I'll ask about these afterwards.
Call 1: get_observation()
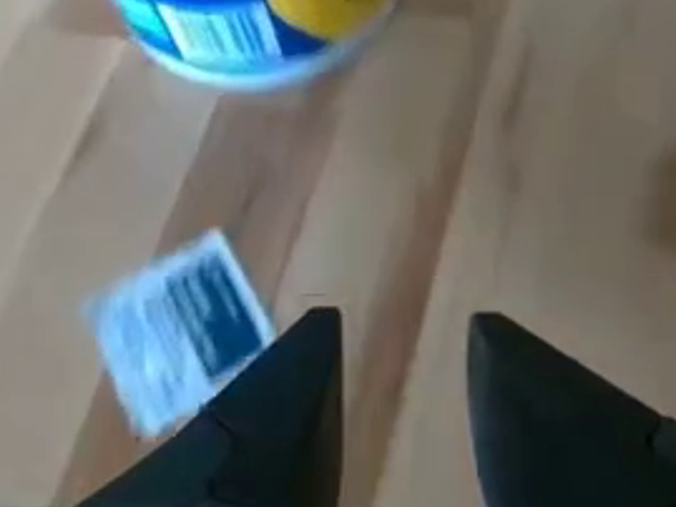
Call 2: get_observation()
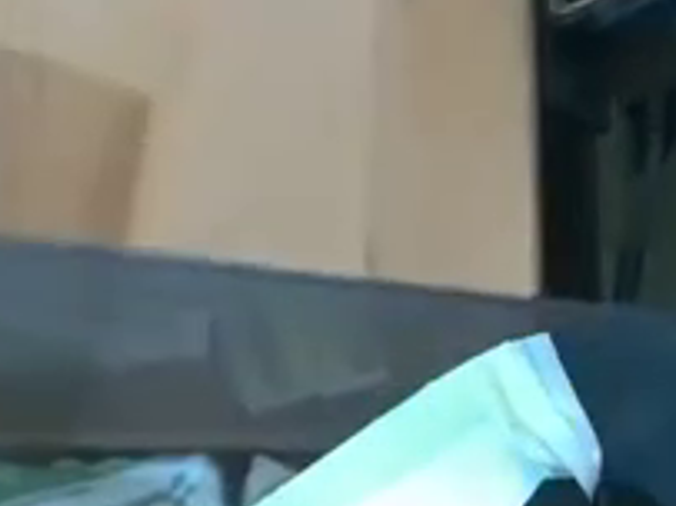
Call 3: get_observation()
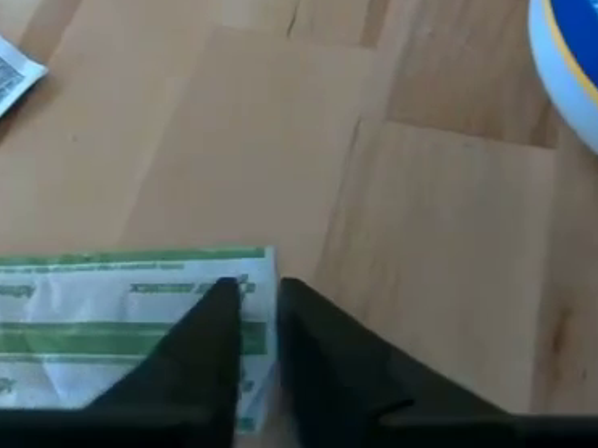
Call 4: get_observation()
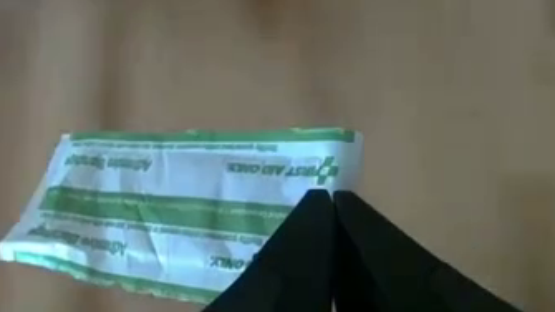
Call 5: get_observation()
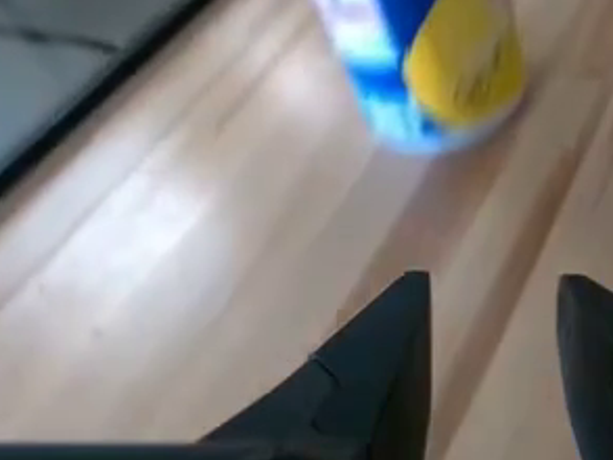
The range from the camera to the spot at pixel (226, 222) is 18.3 in.
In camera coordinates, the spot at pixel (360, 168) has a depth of 17.8 in.
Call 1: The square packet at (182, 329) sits 10.1 in from the camera.
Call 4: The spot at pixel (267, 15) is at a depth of 11.6 in.
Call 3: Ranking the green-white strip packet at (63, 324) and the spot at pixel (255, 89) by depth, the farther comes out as the spot at pixel (255, 89).
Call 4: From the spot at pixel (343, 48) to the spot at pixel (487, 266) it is 5.3 in.
